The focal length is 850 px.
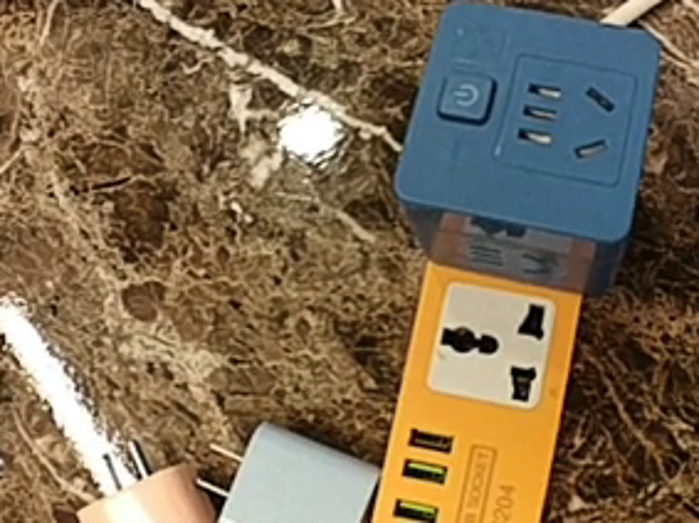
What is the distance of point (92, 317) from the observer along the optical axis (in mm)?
307

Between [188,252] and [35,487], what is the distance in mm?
106

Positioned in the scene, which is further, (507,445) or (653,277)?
(653,277)

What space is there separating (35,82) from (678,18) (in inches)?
10.35

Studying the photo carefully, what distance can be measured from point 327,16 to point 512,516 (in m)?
0.199

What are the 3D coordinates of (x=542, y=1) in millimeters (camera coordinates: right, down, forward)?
(74, -100, 310)

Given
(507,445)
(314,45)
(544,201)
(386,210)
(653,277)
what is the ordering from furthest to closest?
1. (314,45)
2. (386,210)
3. (653,277)
4. (507,445)
5. (544,201)

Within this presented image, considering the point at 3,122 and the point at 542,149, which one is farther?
the point at 3,122

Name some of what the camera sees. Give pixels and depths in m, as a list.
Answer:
- blue cube socket [532, 141]: 0.202 m

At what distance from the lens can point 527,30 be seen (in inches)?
8.26

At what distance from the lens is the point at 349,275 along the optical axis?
29.6 cm

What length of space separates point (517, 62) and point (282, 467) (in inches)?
5.47

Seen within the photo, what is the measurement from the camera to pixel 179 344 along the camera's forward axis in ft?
0.983

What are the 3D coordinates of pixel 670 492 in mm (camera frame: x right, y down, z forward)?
(105, 77, 260)

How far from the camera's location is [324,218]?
11.89 inches

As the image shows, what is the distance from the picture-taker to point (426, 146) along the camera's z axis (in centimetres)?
20.7

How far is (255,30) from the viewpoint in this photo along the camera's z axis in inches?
12.84

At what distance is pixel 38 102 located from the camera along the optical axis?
335 mm
